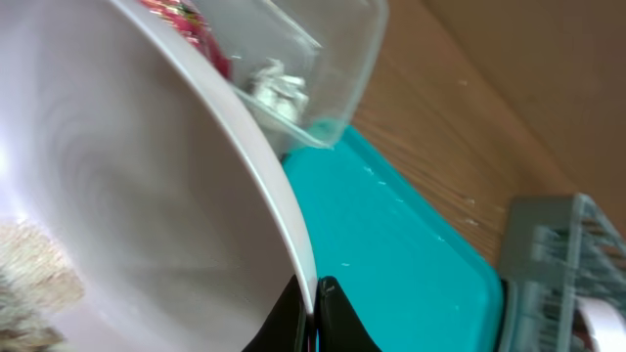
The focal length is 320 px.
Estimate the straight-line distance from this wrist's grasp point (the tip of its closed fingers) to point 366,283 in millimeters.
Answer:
305

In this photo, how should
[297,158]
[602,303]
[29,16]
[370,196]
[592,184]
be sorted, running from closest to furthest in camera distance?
[29,16] < [297,158] < [370,196] < [602,303] < [592,184]

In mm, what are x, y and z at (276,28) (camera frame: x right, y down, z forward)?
(-44, -171, 366)

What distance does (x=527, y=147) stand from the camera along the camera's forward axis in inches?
25.39

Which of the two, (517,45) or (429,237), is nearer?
(429,237)

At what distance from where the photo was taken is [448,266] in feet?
1.504

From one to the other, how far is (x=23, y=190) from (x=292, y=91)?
235mm

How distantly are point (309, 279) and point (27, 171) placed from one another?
12.1cm

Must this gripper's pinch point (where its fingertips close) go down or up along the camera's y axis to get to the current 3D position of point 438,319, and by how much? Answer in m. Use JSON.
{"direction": "down", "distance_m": 0.161}

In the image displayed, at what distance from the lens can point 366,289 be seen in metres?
0.377

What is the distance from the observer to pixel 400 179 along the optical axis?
0.420 metres

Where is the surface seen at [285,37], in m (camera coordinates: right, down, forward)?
(-0.034, -0.163, 0.370)

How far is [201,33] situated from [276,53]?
9.2cm

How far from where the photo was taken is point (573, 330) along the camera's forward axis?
0.484m

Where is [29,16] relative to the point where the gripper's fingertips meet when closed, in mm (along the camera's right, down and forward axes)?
(-86, -83, 2)

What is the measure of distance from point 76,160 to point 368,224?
0.324 metres

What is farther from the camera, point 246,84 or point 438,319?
point 438,319

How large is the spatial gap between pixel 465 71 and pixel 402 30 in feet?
0.514

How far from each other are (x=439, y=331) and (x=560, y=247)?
0.230 m

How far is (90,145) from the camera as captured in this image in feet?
0.366

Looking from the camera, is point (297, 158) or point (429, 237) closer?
point (297, 158)

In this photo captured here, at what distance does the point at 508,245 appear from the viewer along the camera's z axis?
53.3cm

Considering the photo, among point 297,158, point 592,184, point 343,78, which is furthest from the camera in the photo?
point 592,184

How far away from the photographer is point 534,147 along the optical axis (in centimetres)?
66.3

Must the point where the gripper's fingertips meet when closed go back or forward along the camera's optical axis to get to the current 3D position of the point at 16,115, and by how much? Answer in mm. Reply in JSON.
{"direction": "forward", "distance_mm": 19}

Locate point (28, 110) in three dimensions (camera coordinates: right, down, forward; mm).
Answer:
(-102, -24, 112)

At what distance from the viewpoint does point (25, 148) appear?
0.118 m
